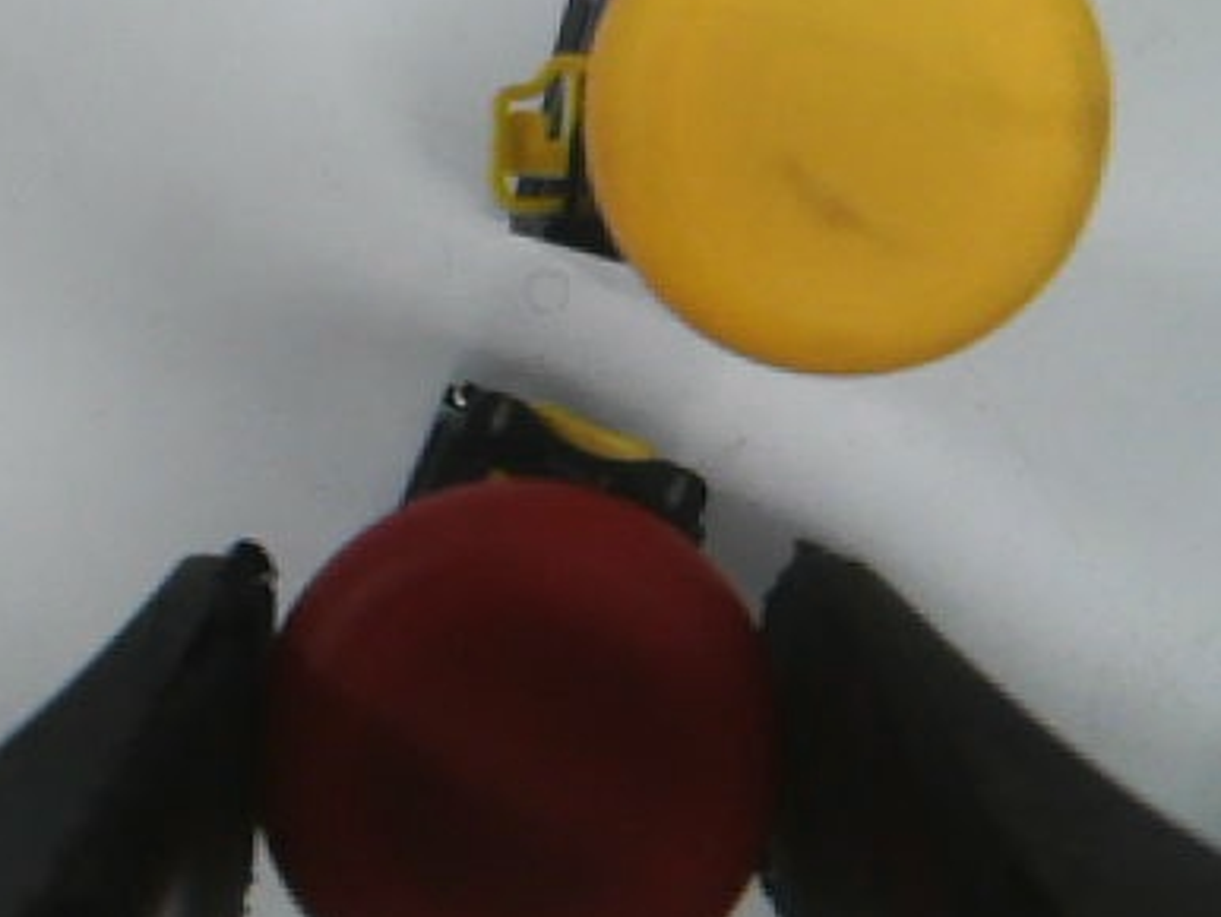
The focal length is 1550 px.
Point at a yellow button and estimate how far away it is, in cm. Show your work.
Position in the image: (846, 128)
Edges: (586, 112), (1108, 112)
Apparent size = 1108 - 586 = 522 px
Real size ≈ 3.7 cm
Depth = focal length * real size / apparent size = 1550 * 3.7 / 522 = 11.0 cm
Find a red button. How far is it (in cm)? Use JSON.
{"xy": [523, 725], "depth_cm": 11.1}
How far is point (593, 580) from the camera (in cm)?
11.2
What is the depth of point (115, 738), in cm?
8.9
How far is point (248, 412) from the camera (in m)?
0.18
